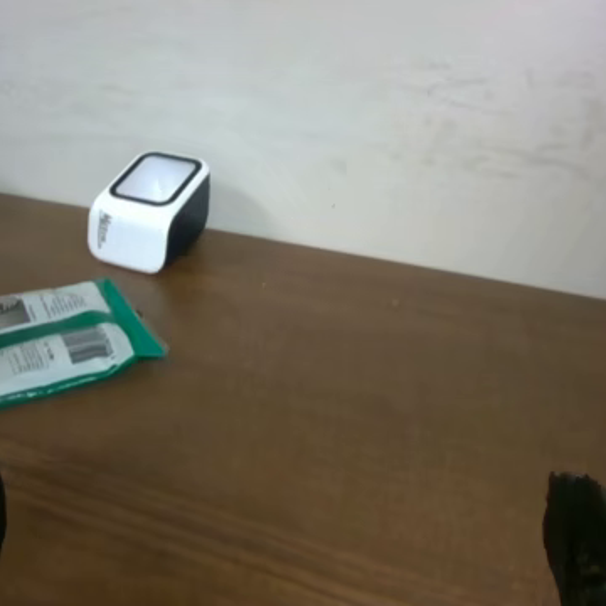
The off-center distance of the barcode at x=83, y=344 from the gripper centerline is 13cm left.
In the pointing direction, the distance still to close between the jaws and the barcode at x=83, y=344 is 28cm.
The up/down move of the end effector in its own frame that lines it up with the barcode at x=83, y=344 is 12cm down.
